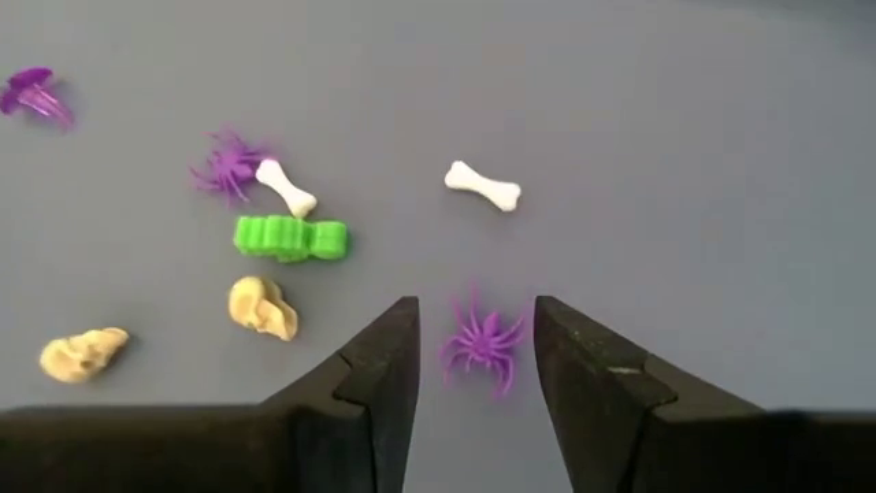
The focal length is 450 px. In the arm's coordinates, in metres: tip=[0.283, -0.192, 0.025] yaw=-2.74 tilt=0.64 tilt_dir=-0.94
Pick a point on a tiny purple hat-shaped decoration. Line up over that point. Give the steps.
Tiny purple hat-shaped decoration: at (25, 93)
Spot straight below the gripper: (484, 329)
Offset right in the picture ~ -0.182 m
Offset up in the picture ~ 0.094 m
Picture right, in the arm's axes = (cos(yaw), sin(yaw)) = (cos(-2.74), sin(-2.74)) = (-0.920, -0.391)
Picture up, in the arm's axes = (-sin(yaw), cos(yaw)) = (0.391, -0.920)
Move = offset right * picture right + offset up * picture up = -0.182 * (-0.920, -0.391) + 0.094 * (0.391, -0.920) = (0.204, -0.015) m
Target = tip + move = (0.283, -0.192) + (0.204, -0.015) = (0.487, -0.207) m
Length of the move = sqrt(0.204**2 + (-0.015)**2) = 0.205 m
Lined up to begin with (within 0.02 m)? 0.205 >= 0.02, so no
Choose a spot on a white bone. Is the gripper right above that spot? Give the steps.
White bone: at (463, 178)
Spot straight below the gripper: (484, 329)
Offset right in the picture ~ -0.006 m
Offset up in the picture ~ 0.049 m
Picture right, in the arm's axes = (cos(yaw), sin(yaw)) = (cos(-2.74), sin(-2.74)) = (-0.920, -0.391)
Picture up, in the arm's axes = (-sin(yaw), cos(yaw)) = (0.391, -0.920)
Move = offset right * picture right + offset up * picture up = -0.006 * (-0.920, -0.391) + 0.049 * (0.391, -0.920) = (0.025, -0.043) m
Target = tip + move = (0.283, -0.192) + (0.025, -0.043) = (0.308, -0.235) m
Length of the move = sqrt(0.025**2 + (-0.043)**2) = 0.050 m
Lined up (within 0.02 m)? 0.050 >= 0.02, so no
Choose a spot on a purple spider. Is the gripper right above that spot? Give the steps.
Purple spider: at (236, 158)
Spot straight below the gripper: (484, 329)
Offset right in the picture ~ -0.088 m
Offset up in the picture ~ 0.061 m
Picture right, in the arm's axes = (cos(yaw), sin(yaw)) = (cos(-2.74), sin(-2.74)) = (-0.920, -0.391)
Picture up, in the arm's axes = (-sin(yaw), cos(yaw)) = (0.391, -0.920)
Move = offset right * picture right + offset up * picture up = -0.088 * (-0.920, -0.391) + 0.061 * (0.391, -0.920) = (0.105, -0.022) m
Target = tip + move = (0.283, -0.192) + (0.105, -0.022) = (0.388, -0.214) m
Length of the move = sqrt(0.105**2 + (-0.022)**2) = 0.107 m
Lined up (within 0.02 m)? 0.107 >= 0.02, so no
